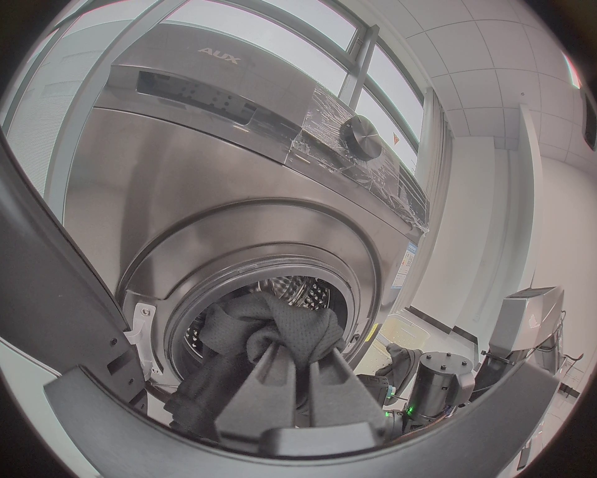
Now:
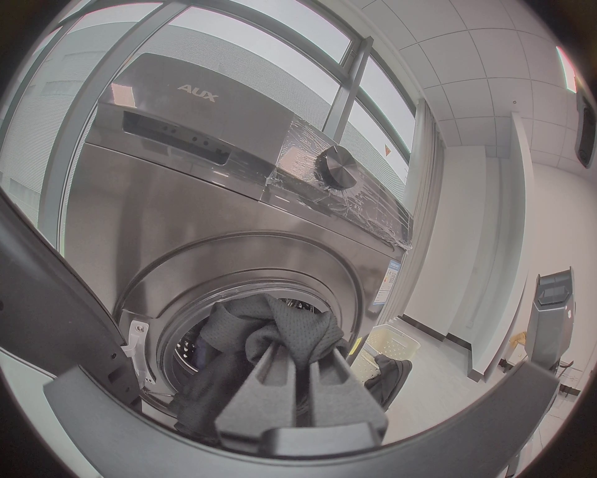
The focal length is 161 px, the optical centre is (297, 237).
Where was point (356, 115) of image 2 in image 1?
[364, 103]
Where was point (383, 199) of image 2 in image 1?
[403, 176]
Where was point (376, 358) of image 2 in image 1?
[388, 347]
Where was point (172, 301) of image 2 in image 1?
[183, 279]
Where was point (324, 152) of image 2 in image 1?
[348, 121]
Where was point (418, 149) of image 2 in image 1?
[427, 138]
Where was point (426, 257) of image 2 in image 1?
[434, 248]
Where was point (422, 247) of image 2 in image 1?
[430, 238]
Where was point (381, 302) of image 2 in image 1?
[398, 286]
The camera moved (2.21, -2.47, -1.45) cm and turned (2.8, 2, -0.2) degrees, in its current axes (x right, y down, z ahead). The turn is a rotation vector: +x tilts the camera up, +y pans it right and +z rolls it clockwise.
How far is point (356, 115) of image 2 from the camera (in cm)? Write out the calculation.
Match in image 1: (364, 103)
Lens distortion: too large to triangulate
Depth by eye ≈ 112.9 cm
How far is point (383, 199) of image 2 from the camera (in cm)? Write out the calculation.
Match in image 1: (403, 176)
Lens distortion: too large to triangulate
Depth by eye ≈ 27.3 cm
